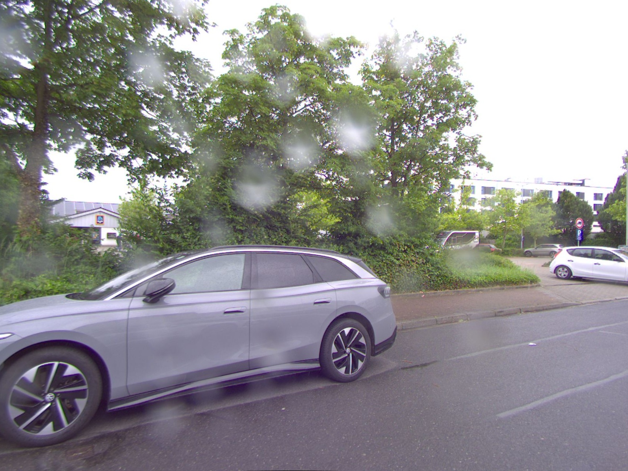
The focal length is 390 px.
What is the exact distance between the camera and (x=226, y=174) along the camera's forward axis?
9.38 metres

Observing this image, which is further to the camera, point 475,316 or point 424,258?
point 424,258

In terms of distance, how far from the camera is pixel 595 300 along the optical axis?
11.3 meters

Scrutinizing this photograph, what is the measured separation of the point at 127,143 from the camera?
1110cm

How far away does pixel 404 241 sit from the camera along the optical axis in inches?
464

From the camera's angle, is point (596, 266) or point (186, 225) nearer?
point (186, 225)

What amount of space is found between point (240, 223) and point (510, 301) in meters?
7.14

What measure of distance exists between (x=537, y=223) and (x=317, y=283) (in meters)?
57.0

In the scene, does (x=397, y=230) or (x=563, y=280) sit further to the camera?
(x=563, y=280)

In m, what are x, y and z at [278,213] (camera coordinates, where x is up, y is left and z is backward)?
(0.51, 0.87, -9.44)

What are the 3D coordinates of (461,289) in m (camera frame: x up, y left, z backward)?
(-1.59, -4.50, -12.06)

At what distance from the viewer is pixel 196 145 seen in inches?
378

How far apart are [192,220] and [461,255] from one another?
11.0 meters

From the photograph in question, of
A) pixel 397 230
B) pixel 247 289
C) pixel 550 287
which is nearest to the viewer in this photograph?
pixel 247 289

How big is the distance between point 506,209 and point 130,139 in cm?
4872

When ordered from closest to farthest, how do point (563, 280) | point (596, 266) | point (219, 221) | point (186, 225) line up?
point (186, 225) → point (219, 221) → point (563, 280) → point (596, 266)

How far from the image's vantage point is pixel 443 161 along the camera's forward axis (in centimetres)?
1402

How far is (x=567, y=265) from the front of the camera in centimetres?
1754

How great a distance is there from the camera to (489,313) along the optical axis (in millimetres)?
9327

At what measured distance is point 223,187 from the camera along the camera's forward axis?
27.6 feet

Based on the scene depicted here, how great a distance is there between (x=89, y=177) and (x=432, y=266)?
10.8 meters

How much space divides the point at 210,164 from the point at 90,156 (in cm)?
398

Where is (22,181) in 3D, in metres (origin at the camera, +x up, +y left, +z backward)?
(1.17, 6.49, -8.30)
